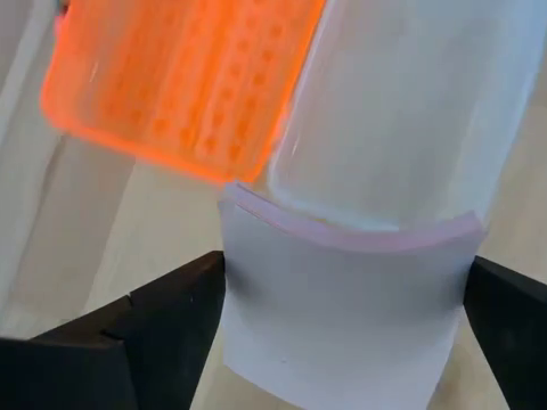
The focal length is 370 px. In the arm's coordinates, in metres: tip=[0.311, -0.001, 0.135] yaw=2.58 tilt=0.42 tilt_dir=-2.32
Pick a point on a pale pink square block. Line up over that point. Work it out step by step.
Pale pink square block: at (342, 308)
Going straight down, the gripper lands at: (345, 272)
Gap right in the image ≈ -0.002 m
Gap up in the image ≈ -0.008 m
Image right, in the arm's axes = (cos(yaw), sin(yaw)) = (cos(2.58), sin(2.58)) = (-0.846, 0.533)
Image up, in the arm's axes = (-sin(yaw), cos(yaw)) = (-0.533, -0.846)
Move = gap right × image right + gap up × image up = -0.002 × (-0.846, 0.533) + (-0.008) × (-0.533, -0.846) = (0.006, 0.006) m
Goal = tip + move = (0.311, -0.001) + (0.006, 0.006) = (0.317, 0.005) m
Distance to move = √(0.006² + 0.006²) = 0.008 m
Lined up to begin with (within 0.02 m)? 0.008 < 0.02, so yes
